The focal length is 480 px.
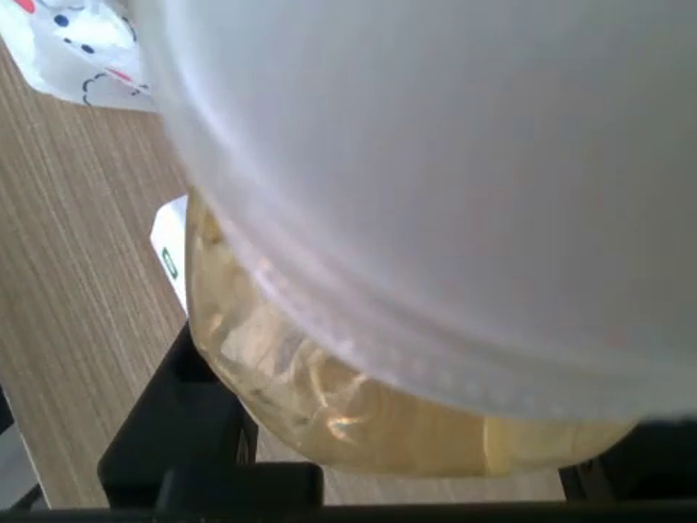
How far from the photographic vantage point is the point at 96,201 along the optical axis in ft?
0.93

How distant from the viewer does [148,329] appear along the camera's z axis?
272 millimetres

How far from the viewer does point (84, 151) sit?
287mm

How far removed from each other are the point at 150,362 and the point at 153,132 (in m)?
0.15

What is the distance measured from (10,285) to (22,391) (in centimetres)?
5.7

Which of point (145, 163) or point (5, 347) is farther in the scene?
point (145, 163)

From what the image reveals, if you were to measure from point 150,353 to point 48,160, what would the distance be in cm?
13.0

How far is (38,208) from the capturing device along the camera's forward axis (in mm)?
270

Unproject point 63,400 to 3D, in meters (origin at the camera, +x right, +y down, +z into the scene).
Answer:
(-0.149, 0.073, 0.247)

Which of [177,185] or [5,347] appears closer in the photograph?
[5,347]

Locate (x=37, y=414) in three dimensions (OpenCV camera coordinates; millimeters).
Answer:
(-159, 78, 241)

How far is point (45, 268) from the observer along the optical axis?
0.858ft

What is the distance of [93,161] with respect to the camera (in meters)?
0.29

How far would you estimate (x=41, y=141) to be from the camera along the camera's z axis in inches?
11.02

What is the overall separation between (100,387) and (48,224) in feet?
0.32

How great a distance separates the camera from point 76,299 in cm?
26.3

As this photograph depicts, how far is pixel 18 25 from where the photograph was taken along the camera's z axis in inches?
10.17

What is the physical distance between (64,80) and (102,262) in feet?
0.35

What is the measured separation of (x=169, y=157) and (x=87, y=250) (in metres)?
0.07

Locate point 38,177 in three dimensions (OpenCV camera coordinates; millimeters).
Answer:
(-180, -49, 275)
